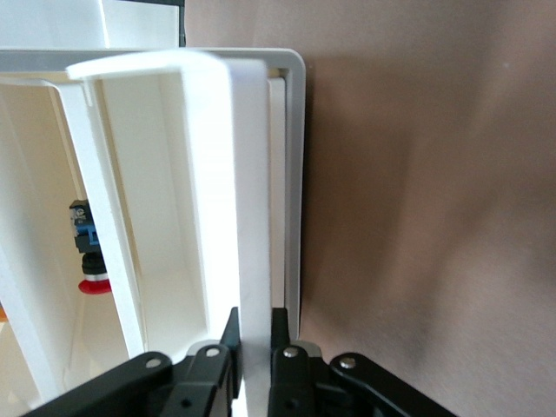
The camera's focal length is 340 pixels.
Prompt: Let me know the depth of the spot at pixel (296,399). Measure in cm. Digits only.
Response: 8.8

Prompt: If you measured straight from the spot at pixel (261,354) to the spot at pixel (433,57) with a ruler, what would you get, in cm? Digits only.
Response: 15.4

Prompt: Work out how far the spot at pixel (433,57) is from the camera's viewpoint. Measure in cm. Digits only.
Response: 15.8

